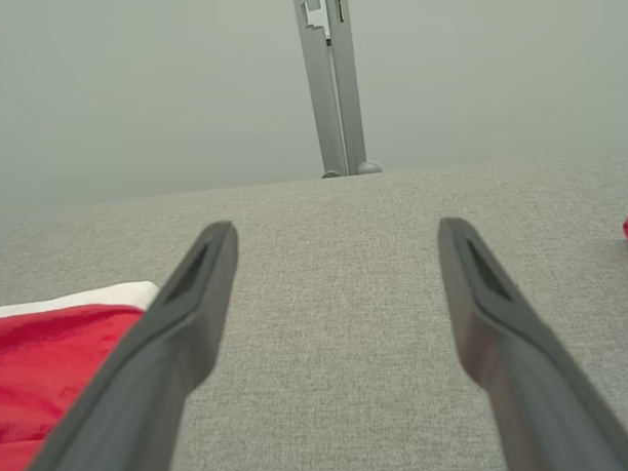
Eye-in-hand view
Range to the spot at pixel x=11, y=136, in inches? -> approx. 30.1 in
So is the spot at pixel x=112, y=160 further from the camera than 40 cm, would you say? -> yes
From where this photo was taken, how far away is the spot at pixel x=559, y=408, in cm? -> approx. 6.9 cm
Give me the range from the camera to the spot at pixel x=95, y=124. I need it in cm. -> approx. 72.3 cm
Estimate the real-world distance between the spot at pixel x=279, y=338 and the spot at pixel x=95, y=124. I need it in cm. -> approx. 55.3 cm
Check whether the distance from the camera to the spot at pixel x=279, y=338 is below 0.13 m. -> no
